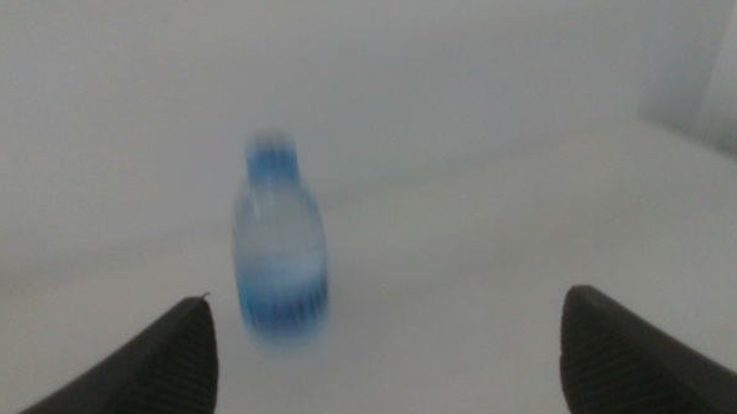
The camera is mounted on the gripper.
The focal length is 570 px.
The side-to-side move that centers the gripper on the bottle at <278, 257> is 6.2 cm left.
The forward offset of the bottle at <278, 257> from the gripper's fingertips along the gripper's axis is 23.1 cm.
